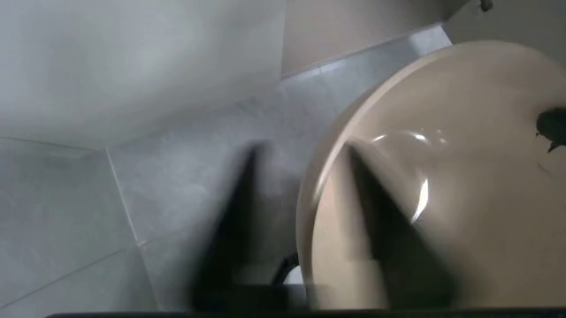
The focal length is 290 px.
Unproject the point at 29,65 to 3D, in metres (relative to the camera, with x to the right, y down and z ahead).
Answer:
(-0.244, -0.094, 0.275)

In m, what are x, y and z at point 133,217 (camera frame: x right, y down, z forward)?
(-0.349, 0.130, 0.674)

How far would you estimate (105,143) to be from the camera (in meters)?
0.606

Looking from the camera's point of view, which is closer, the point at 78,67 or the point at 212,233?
the point at 78,67

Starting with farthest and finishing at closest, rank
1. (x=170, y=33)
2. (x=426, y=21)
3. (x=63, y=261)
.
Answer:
(x=426, y=21)
(x=63, y=261)
(x=170, y=33)

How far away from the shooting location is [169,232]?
68.4 centimetres

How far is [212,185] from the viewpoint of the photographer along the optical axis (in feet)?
2.282

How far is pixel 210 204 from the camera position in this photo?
0.694 meters

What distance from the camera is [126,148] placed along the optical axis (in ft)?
2.222

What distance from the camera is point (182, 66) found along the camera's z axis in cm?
38.6

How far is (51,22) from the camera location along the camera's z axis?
232mm

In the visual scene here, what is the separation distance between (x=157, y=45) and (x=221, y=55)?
3.72 inches

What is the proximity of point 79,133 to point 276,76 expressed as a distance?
36.0 cm

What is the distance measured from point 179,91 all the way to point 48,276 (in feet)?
1.100

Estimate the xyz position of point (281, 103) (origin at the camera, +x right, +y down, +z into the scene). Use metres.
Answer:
(-0.002, -0.146, 0.717)

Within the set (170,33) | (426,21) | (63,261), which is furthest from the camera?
(426,21)

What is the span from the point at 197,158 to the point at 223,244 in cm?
21.6

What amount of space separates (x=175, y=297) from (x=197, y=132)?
0.400 m

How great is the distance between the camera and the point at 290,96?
71.9 cm

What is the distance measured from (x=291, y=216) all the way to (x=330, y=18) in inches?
18.05

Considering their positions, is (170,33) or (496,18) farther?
(496,18)

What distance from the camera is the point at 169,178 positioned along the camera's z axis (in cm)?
68.5

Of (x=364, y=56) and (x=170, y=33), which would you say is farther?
(x=364, y=56)
